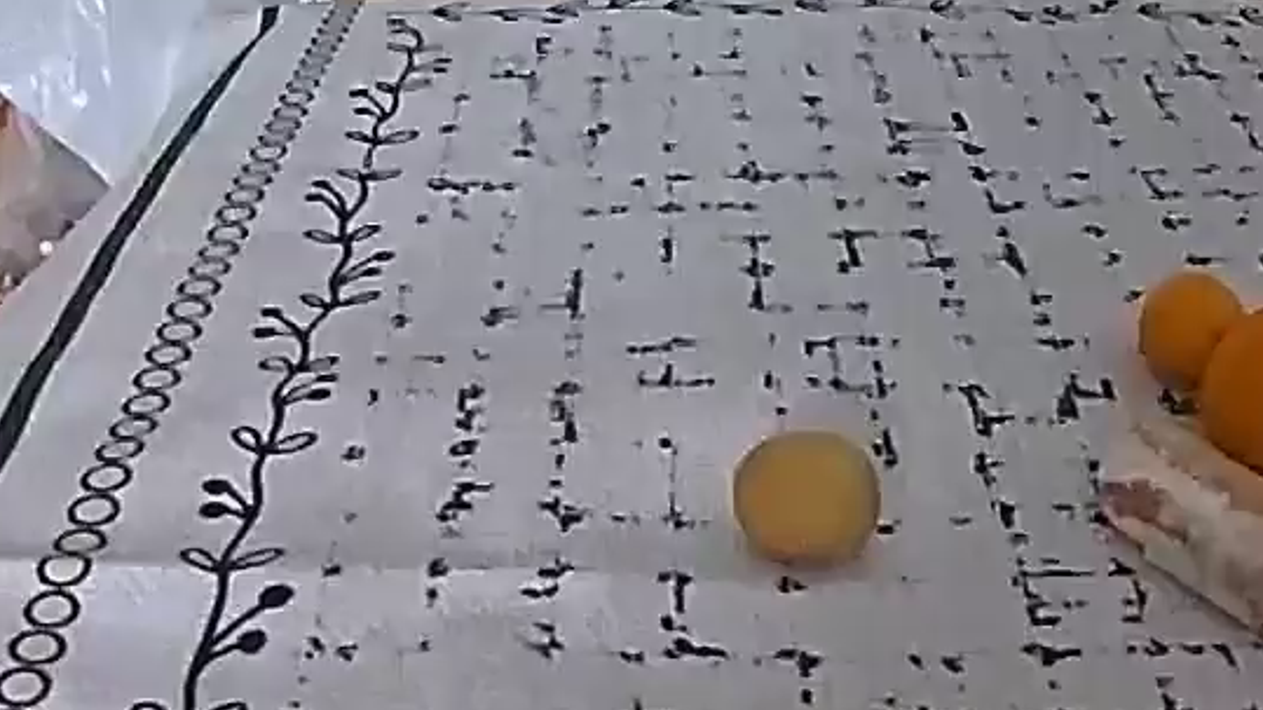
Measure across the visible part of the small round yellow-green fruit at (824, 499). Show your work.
Real size ≈ 2.8 cm
Edge pixels: (732, 499), (879, 499)
Size in the image = 879 − 732 = 147 px
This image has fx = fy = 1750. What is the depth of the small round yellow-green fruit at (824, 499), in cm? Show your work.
Depth = focal length × real size ÷ size in the image = 1750 × 2.8 ÷ 147 = 33.3 cm
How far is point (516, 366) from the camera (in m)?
0.389
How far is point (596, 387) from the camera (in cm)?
37.9
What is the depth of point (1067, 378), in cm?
39.2
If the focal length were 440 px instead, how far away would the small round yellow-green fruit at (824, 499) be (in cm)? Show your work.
Depth = focal length × real size ÷ size in the image = 440 × 2.8 ÷ 147 = 8.4 cm
